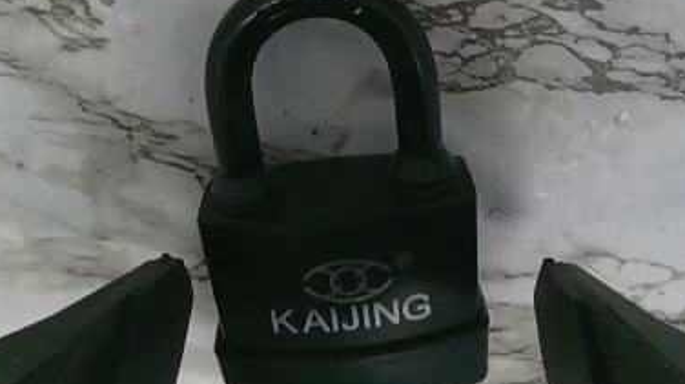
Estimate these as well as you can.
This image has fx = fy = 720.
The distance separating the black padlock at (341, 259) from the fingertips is 0.02 meters.
